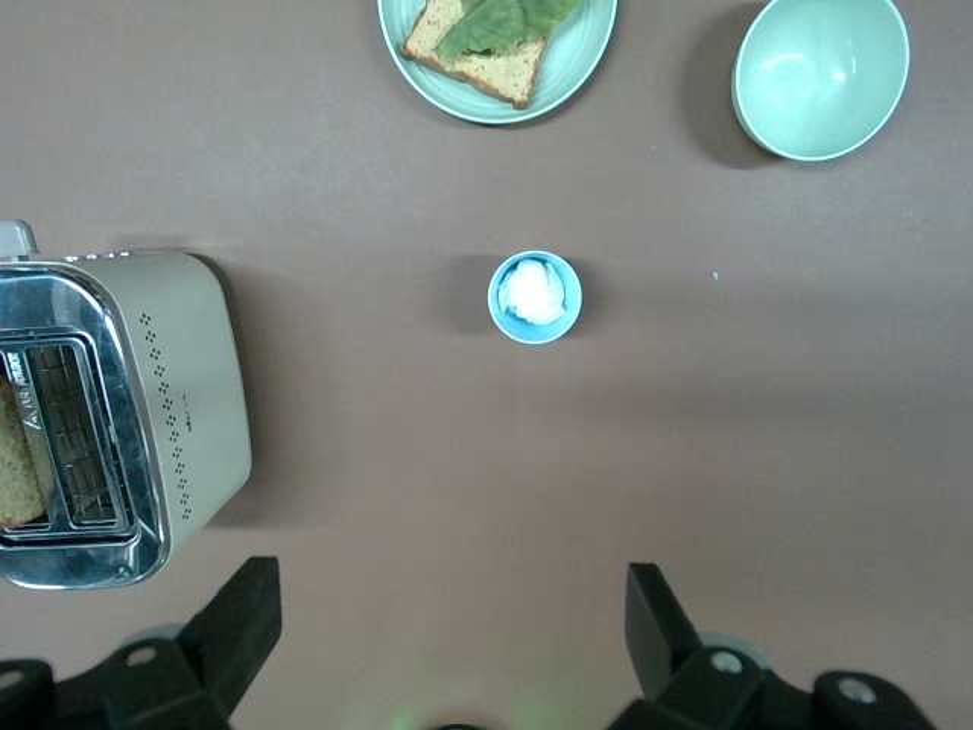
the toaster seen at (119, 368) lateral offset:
Left: 252 mm
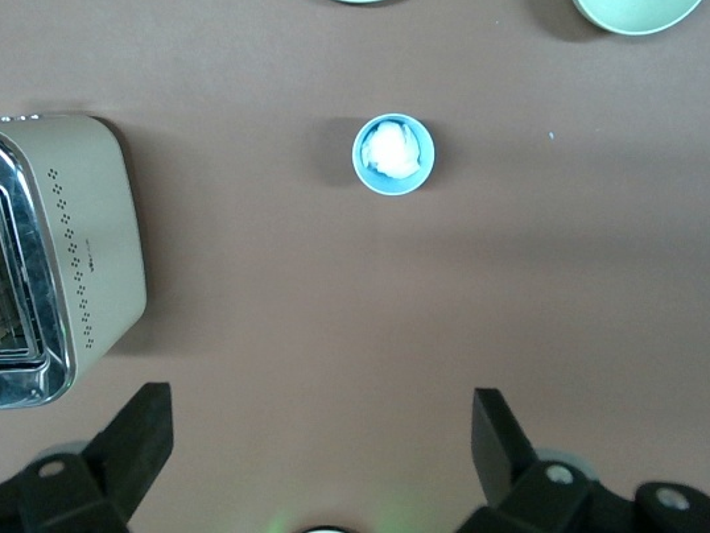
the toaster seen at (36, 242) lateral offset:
Left: 250 mm
